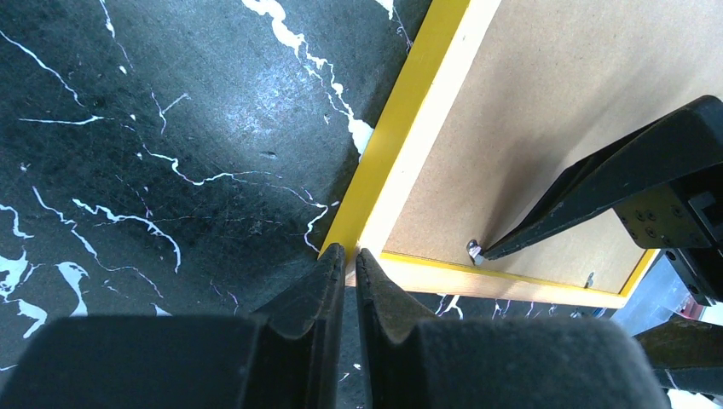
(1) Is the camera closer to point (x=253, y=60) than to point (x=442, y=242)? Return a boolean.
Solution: True
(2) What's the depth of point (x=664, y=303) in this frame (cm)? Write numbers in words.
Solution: Sixty-eight centimetres.
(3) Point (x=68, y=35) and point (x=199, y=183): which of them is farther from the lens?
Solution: Point (x=199, y=183).
